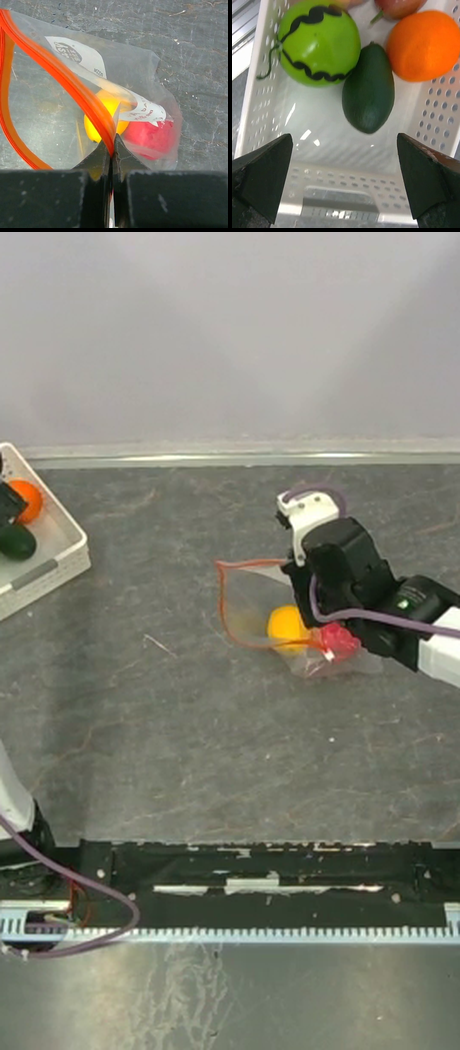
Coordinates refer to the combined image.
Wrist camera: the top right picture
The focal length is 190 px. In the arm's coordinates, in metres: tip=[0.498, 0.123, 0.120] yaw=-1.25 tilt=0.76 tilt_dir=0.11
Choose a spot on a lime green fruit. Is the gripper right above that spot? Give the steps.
Lime green fruit: pixel (319, 42)
Spot straight below the gripper: (330, 118)
Offset right in the picture ~ -0.017 m
Offset up in the picture ~ 0.076 m
Picture right, in the arm's axes = (cos(yaw), sin(yaw)) = (cos(-1.25), sin(-1.25)) = (0.315, -0.949)
Picture up, in the arm's axes = (-sin(yaw), cos(yaw)) = (0.949, 0.315)
Move = offset right * picture right + offset up * picture up = -0.017 * (0.315, -0.949) + 0.076 * (0.949, 0.315) = (0.067, 0.040) m
Target = tip + move = (0.498, 0.123) + (0.067, 0.040) = (0.565, 0.163) m
Distance to move = sqrt(0.067**2 + 0.040**2) = 0.078 m
Lined up (within 0.02 m)? 0.078 >= 0.02, so no
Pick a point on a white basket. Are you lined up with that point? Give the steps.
White basket: pixel (348, 183)
Spot straight below the gripper: (330, 118)
Offset right in the picture ~ 0.018 m
Offset up in the picture ~ -0.079 m
Picture right, in the arm's axes = (cos(yaw), sin(yaw)) = (cos(-1.25), sin(-1.25)) = (0.315, -0.949)
Picture up, in the arm's axes = (-sin(yaw), cos(yaw)) = (0.949, 0.315)
Move = offset right * picture right + offset up * picture up = 0.018 * (0.315, -0.949) + (-0.079) * (0.949, 0.315) = (-0.069, -0.042) m
Target = tip + move = (0.498, 0.123) + (-0.069, -0.042) = (0.429, 0.081) m
Distance to move = sqrt((-0.069)**2 + (-0.042)**2) = 0.081 m
Lined up (within 0.02 m)? 0.081 >= 0.02, so no
